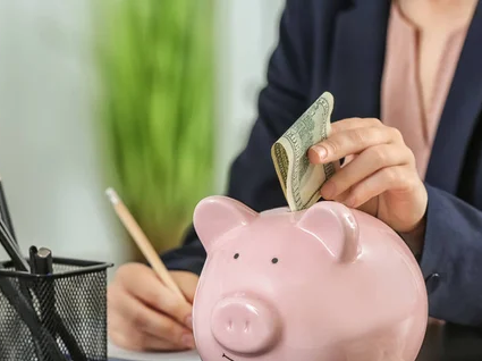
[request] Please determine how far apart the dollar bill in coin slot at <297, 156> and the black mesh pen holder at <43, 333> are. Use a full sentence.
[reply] The estimated distance from the black mesh pen holder at <43, 333> to the dollar bill in coin slot at <297, 156> is 24.1 cm.
